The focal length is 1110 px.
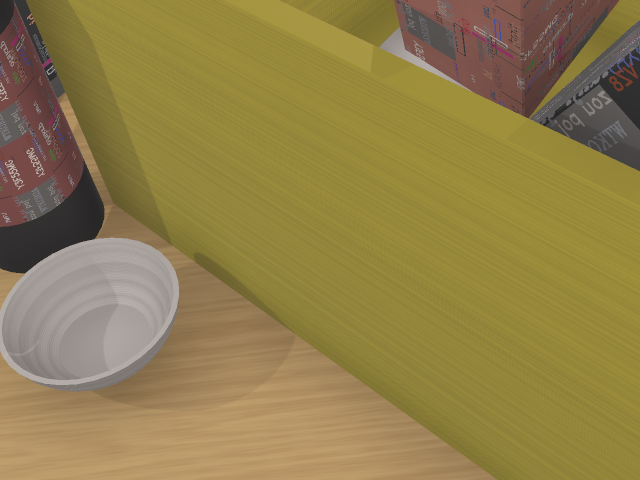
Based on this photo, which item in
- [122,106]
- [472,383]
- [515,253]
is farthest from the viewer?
[122,106]

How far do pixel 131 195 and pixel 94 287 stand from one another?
6.0 cm

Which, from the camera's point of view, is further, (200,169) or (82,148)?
(82,148)

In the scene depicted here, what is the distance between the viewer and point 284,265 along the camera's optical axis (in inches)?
20.99

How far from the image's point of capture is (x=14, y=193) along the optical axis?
601 mm

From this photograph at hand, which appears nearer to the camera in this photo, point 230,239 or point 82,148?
point 230,239

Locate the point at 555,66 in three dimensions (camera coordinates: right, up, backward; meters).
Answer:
(0.096, 0.071, -0.453)

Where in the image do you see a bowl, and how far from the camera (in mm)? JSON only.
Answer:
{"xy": [89, 314], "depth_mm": 611}

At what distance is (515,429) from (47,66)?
0.430 meters

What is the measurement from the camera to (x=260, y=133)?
1.512 ft

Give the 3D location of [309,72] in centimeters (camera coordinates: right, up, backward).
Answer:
(-0.4, 6.0, -39.9)

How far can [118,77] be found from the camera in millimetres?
539

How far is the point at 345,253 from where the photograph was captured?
473 mm

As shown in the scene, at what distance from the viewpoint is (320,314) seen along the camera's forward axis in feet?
1.767

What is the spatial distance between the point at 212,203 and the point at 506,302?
0.200 m

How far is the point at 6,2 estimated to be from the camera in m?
0.552

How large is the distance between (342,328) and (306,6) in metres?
0.257

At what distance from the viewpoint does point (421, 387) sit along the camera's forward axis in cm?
50.3
